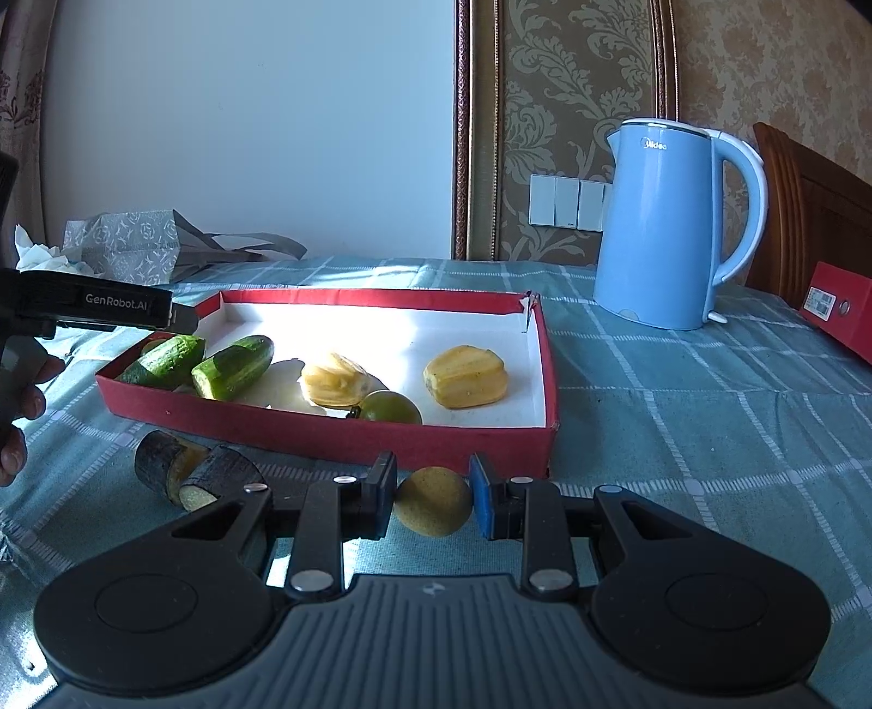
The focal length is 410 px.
- If the blue kettle started tipping sideways toward the small yellow fruit at (464, 377), which side of the blue kettle, right or left as the camera sees it, would need a brace?
- Left.
- If the small yellow fruit at (464, 377) rested centered on top of the blue kettle, would it hide the blue kettle from a camera looking straight down?
- No.
- If the blue kettle were exchanged with the small round yellow-brown fruit at (434, 500), would the blue kettle have to travel rightward in the camera's view?
- No.
- After rotating the image 180 degrees, would the small yellow fruit at (464, 377) be shown higher than the small round yellow-brown fruit at (434, 500)?
- No.
- Suppose the wrist-camera picture is spun 180 degrees. Of the small round yellow-brown fruit at (434, 500) or the blue kettle, which ends up closer to the image's bottom?
- The blue kettle.
